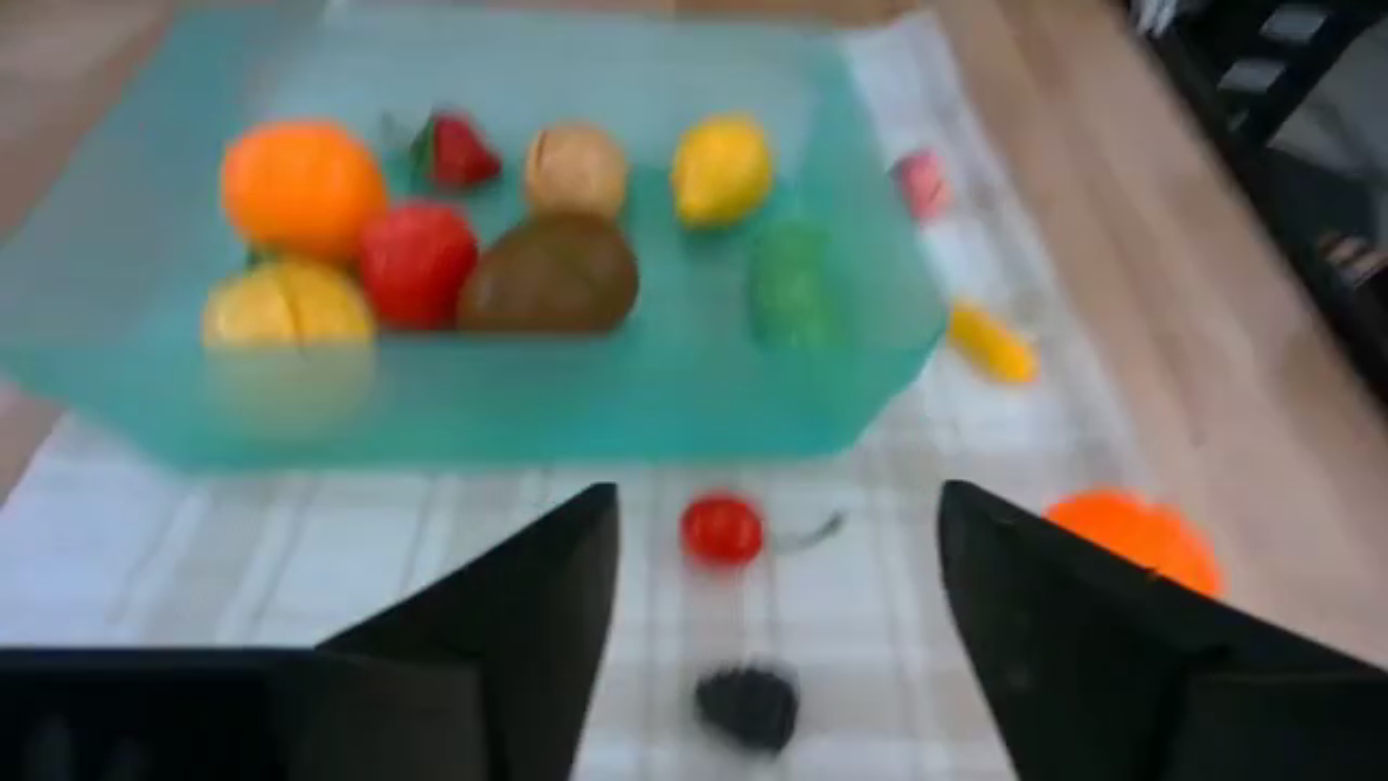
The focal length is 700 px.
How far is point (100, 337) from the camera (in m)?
0.20
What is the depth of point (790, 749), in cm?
18.8
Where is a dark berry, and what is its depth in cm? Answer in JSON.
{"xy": [749, 699], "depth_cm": 18.2}
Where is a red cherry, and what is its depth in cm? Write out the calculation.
Location: (721, 528)
Edge pixels: (682, 531), (764, 531)
Apparent size = 764 - 682 = 82 px
Physical size ≈ 2.4 cm
Depth = focal length * physical size / apparent size = 700 * 2.4 / 82 = 20.5 cm
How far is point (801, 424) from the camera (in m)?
0.22
